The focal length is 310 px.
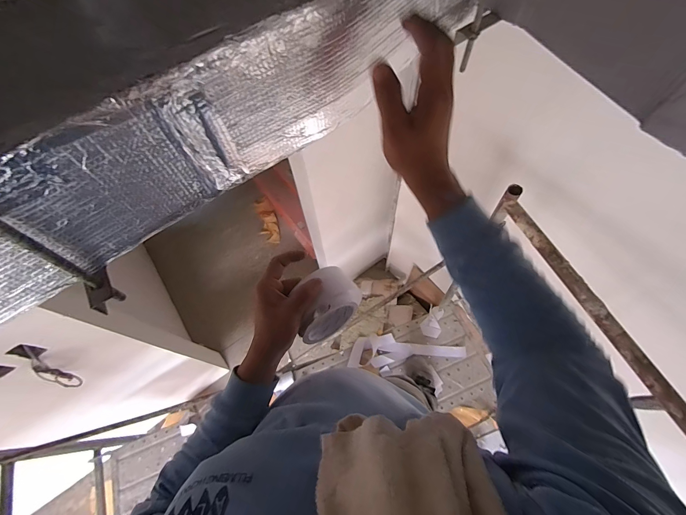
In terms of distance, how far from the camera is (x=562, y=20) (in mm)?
370

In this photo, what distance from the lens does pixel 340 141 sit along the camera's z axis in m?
1.352

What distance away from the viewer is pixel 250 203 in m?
2.722

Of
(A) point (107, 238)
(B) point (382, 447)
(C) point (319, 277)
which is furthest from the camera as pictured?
(C) point (319, 277)

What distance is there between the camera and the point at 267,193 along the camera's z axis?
249.6 cm

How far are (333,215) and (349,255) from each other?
0.397 m

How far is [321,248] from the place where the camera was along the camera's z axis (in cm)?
171.5

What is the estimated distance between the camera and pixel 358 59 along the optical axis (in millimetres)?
330

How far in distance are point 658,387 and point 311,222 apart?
53.16 inches

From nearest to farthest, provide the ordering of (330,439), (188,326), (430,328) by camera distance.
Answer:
(330,439)
(430,328)
(188,326)

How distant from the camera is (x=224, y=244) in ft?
8.726

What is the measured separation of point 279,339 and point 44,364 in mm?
1160

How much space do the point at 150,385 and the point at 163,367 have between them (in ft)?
0.408

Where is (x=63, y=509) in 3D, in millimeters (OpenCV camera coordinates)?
(-1654, 1495, 1829)

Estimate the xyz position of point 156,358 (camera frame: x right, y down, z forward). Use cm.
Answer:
(-88.2, 48.0, 146.0)

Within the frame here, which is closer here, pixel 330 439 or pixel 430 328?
pixel 330 439

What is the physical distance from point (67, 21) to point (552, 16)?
1.738ft

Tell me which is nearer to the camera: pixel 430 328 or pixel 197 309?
pixel 430 328

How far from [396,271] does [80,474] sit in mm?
2461

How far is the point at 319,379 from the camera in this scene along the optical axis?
0.422 m

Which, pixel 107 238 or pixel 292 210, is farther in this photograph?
pixel 292 210

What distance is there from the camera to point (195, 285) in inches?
102.31

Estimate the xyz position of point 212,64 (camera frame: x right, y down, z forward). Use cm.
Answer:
(-10.5, -15.5, 24.7)
